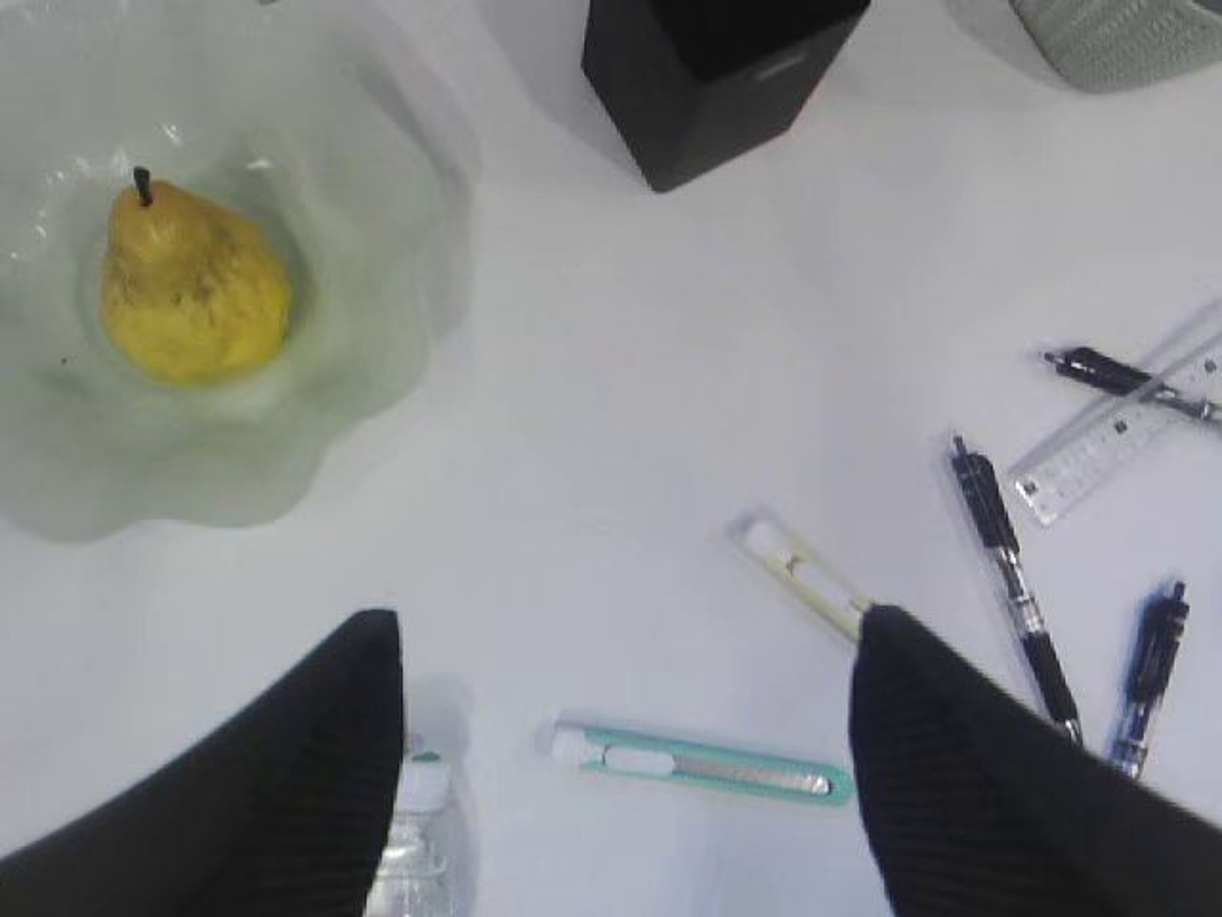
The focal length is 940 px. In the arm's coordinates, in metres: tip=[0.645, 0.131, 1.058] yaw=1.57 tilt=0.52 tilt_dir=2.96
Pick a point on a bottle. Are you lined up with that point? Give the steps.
Bottle: at (409, 883)
Going straight down, the gripper lands at: (551, 594)
Gap right in the picture ~ -0.055 m
Gap up in the picture ~ -0.114 m
Picture right, in the arm's axes = (cos(yaw), sin(yaw)) = (cos(1.57), sin(1.57)) = (0.001, 1.000)
Picture up, in the arm's axes = (-sin(yaw), cos(yaw)) = (-1.000, 0.001)
Move = gap right * picture right + gap up * picture up = -0.055 * (0.001, 1.000) + (-0.114) * (-1.000, 0.001) = (0.114, -0.055) m
Target = tip + move = (0.645, 0.131) + (0.114, -0.055) = (0.759, 0.076) m
Distance to move = sqrt(0.114**2 + (-0.055)**2) = 0.127 m
Lined up (within 0.02 m)? 0.127 >= 0.02, so no
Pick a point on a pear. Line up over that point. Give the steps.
Pear: at (197, 295)
Going straight down, the gripper lands at: (551, 594)
Gap right in the picture ~ -0.131 m
Gap up in the picture ~ 0.108 m
Picture right, in the arm's axes = (cos(yaw), sin(yaw)) = (cos(1.57), sin(1.57)) = (0.001, 1.000)
Picture up, in the arm's axes = (-sin(yaw), cos(yaw)) = (-1.000, 0.001)
Move = gap right * picture right + gap up * picture up = -0.131 * (0.001, 1.000) + 0.108 * (-1.000, 0.001) = (-0.108, -0.131) m
Target = tip + move = (0.645, 0.131) + (-0.108, -0.131) = (0.537, 0.000) m
Distance to move = sqrt((-0.108)**2 + (-0.131)**2) = 0.170 m
Lined up already (within 0.02 m)? 0.170 >= 0.02, so no
